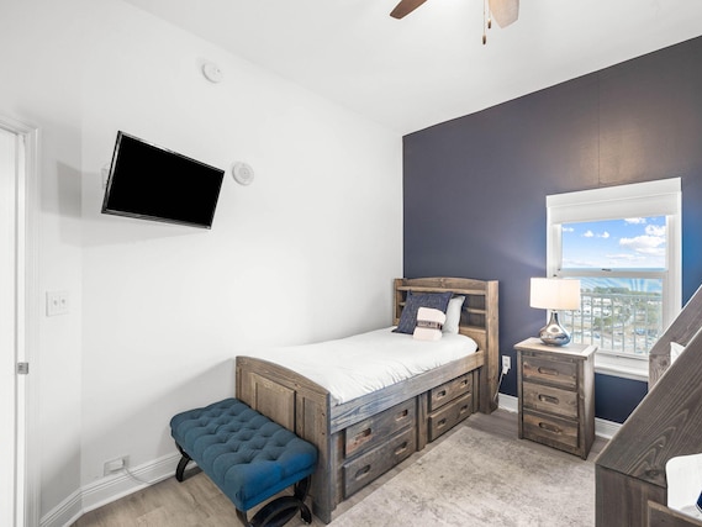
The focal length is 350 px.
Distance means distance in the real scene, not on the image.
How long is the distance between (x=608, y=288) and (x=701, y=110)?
1342 mm

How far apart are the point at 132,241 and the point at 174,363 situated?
0.80 m

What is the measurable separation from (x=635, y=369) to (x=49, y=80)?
409 centimetres

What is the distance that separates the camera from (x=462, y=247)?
11.6ft

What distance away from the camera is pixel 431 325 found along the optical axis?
306 centimetres

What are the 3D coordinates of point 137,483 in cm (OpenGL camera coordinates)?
(-126, -130, -213)

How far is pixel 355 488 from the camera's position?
2035mm

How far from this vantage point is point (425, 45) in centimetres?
244

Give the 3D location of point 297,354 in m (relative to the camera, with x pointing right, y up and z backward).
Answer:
(-0.37, -0.64, -2.49)

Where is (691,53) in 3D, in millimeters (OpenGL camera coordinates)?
(2317, 1426, -2319)

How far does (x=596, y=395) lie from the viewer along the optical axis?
270 cm

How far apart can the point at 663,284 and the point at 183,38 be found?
373 cm

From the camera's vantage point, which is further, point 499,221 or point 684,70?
point 499,221

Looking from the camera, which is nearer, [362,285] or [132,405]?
[132,405]

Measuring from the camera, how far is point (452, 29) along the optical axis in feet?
7.45

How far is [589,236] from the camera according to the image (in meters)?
2.82

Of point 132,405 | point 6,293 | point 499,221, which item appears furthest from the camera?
point 499,221

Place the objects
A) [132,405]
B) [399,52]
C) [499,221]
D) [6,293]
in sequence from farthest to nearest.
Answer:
[499,221]
[399,52]
[132,405]
[6,293]

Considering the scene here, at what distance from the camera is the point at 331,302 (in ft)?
10.8

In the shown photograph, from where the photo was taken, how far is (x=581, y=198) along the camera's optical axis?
2779 mm

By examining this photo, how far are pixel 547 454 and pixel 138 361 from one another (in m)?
2.74

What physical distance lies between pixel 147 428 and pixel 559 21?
358 centimetres
